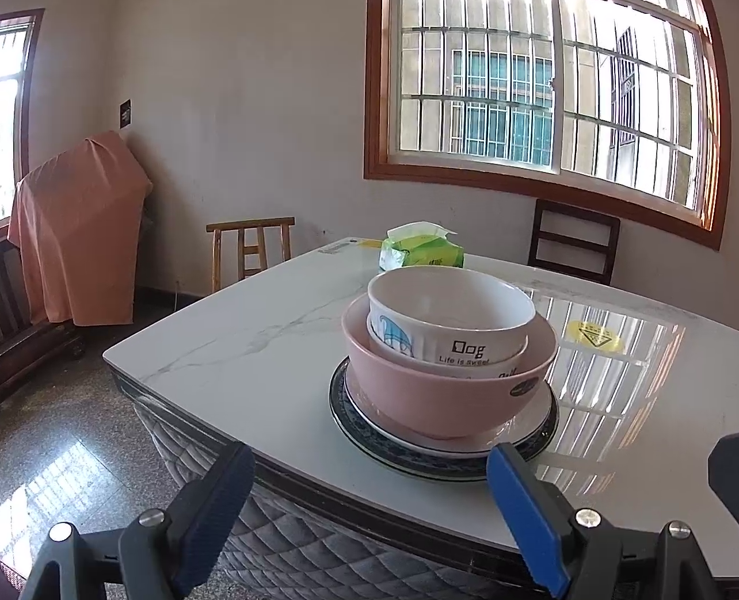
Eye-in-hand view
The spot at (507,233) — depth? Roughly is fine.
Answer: Around 1.27 m.
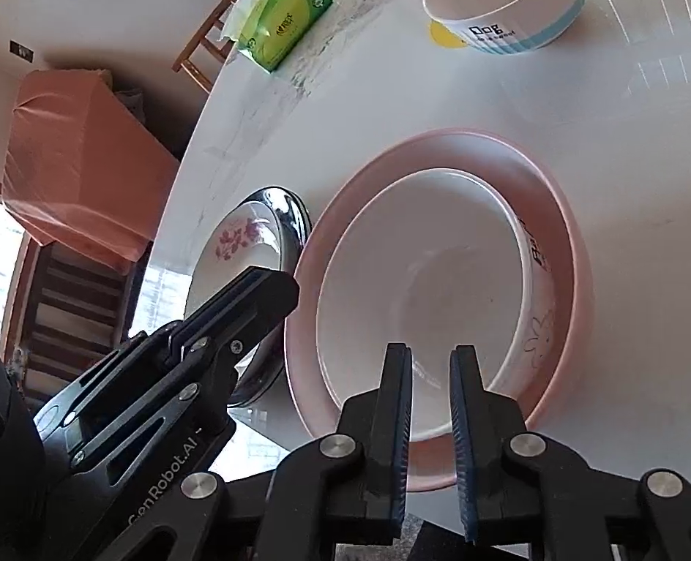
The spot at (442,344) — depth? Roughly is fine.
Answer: Around 0.21 m.
